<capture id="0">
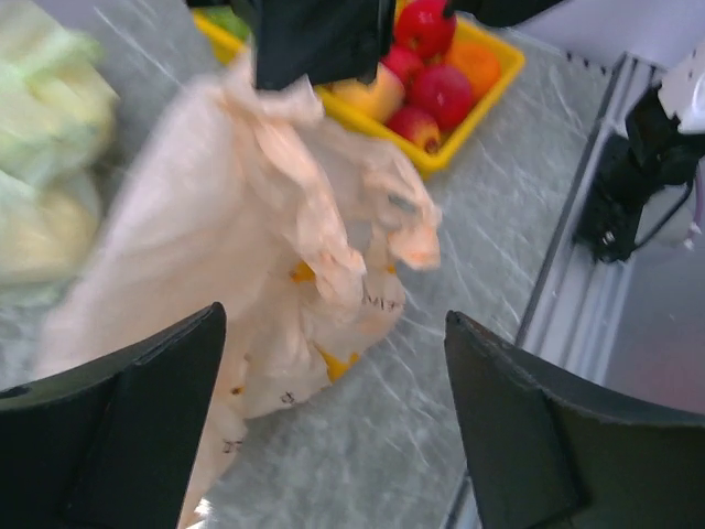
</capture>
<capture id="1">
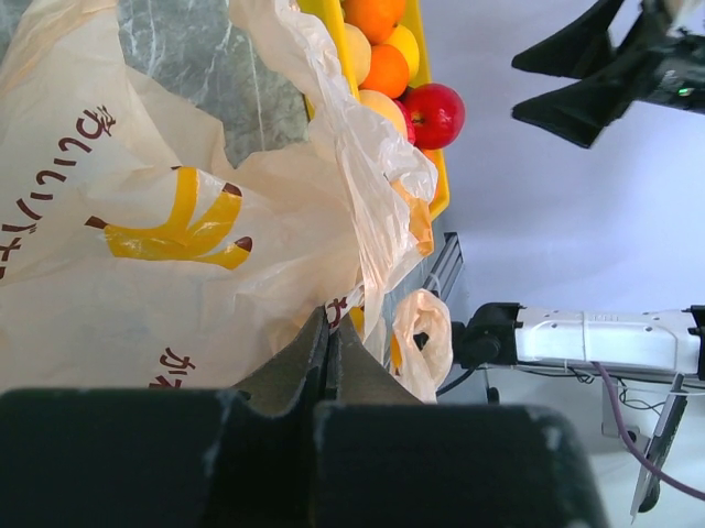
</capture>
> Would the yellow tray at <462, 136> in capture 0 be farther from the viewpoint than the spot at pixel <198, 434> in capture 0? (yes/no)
yes
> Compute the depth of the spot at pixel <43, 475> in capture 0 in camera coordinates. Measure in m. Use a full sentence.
The spot at pixel <43, 475> in capture 0 sits 0.06 meters from the camera.
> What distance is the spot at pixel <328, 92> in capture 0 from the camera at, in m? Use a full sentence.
The spot at pixel <328, 92> in capture 0 is at a depth of 0.50 meters.
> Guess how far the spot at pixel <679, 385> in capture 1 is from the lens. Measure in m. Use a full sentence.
The camera sees the spot at pixel <679, 385> in capture 1 at a depth of 0.72 meters.
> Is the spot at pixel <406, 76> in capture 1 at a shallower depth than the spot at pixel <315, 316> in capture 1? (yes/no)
no
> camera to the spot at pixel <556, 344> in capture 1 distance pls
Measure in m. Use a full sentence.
The distance from the camera to the spot at pixel <556, 344> in capture 1 comes out to 0.54 meters.
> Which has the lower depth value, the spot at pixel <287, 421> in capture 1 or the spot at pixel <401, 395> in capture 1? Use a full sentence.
Between the spot at pixel <287, 421> in capture 1 and the spot at pixel <401, 395> in capture 1, the one more in the foreground is the spot at pixel <287, 421> in capture 1.
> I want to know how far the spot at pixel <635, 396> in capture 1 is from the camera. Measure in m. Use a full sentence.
The scene depth at the spot at pixel <635, 396> in capture 1 is 0.88 meters.
